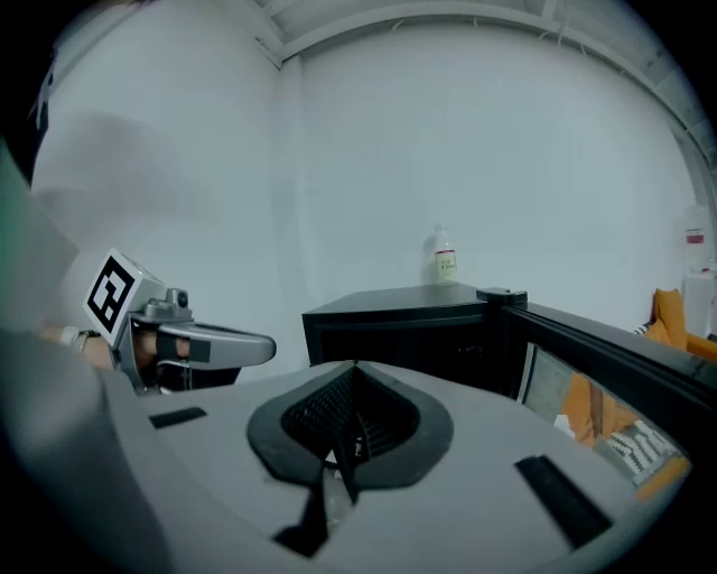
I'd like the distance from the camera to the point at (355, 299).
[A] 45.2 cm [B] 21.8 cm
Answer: [A]
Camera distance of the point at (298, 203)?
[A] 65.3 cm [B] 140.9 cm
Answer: [A]
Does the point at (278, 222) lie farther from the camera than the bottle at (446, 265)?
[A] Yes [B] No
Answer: [A]
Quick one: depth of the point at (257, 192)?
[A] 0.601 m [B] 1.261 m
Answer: [A]
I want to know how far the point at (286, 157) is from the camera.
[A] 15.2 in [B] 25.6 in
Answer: [B]
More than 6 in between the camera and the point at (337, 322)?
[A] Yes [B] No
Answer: [A]
